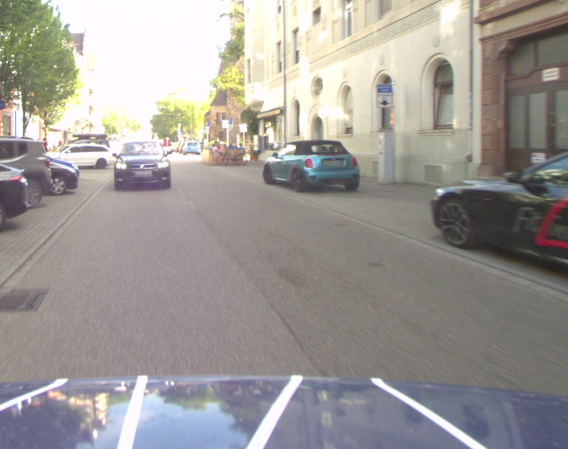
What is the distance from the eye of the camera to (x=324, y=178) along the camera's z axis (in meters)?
13.0

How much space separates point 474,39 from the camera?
12.4 meters

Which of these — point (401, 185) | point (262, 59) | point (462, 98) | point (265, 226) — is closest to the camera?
point (265, 226)

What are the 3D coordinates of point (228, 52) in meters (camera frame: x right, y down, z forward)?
(-5.72, -17.84, 46.45)

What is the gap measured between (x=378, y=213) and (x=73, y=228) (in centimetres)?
628

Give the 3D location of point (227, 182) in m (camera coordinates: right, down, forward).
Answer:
(-2.14, -1.48, 17.01)

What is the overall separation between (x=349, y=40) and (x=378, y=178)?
5.72 meters

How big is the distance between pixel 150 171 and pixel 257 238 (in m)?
7.26

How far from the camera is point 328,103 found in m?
21.3

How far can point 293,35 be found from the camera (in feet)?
82.7

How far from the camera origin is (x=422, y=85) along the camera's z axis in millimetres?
14744

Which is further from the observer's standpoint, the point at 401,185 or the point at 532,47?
the point at 401,185

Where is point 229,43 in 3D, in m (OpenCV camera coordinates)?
(-5.61, -18.86, 46.49)

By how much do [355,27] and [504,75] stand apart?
26.1 ft

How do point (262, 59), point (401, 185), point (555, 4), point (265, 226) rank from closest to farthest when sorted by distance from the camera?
1. point (265, 226)
2. point (555, 4)
3. point (401, 185)
4. point (262, 59)

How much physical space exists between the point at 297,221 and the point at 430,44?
7856mm

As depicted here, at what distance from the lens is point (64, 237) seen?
25.2 ft

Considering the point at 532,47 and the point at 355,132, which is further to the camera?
the point at 355,132

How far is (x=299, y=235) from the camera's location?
8.31 metres

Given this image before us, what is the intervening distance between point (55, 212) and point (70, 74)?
2153 cm

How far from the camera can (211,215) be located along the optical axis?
32.9 feet

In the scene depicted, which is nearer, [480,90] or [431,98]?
[480,90]

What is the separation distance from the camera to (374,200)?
1263 cm
